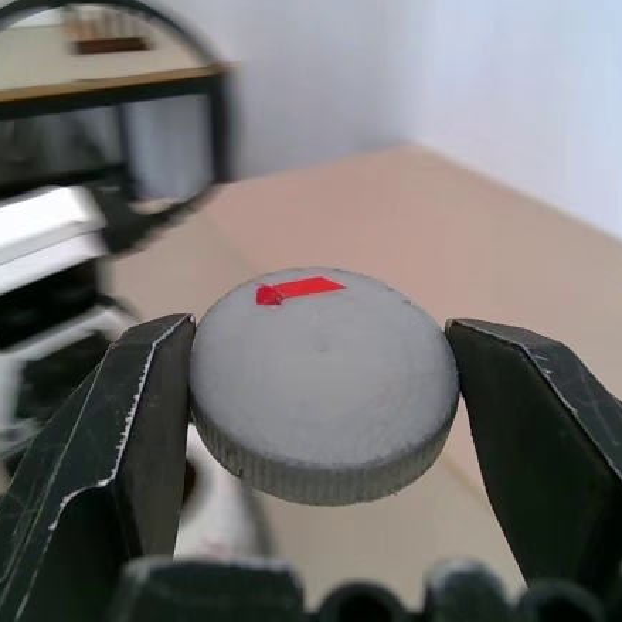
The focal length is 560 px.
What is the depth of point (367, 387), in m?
0.091
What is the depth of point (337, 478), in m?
0.080
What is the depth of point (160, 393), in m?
0.079
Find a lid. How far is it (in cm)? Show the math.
Pixel: (322, 381)
Edge pixels: (191, 387), (458, 387)
Apparent span = 458 − 191 = 267 px
True span ≈ 4.5 cm
Distance from the camera = focal length × true span / apparent span = 560 × 4.5 / 267 = 9.4 cm
